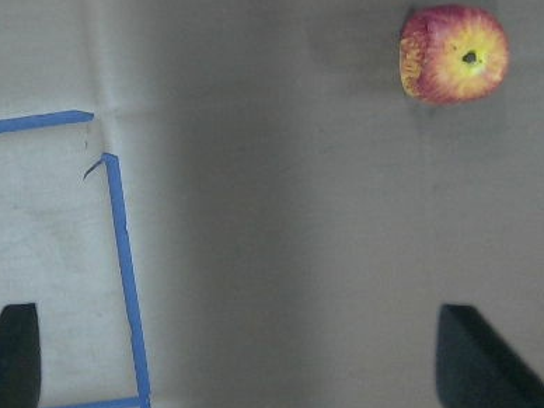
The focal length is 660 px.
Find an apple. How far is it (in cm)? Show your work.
Location: (454, 49)
Opposite edges: (400, 54), (508, 54)
Span in pixels = 508 - 400 = 108 px
Physical span: about 6.8 cm
Distance from the camera = focal length * physical span / span in pixels = 660 * 6.8 / 108 = 41.6 cm
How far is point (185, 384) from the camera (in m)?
0.52
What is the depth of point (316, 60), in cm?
48.2
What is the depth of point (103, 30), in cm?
47.5
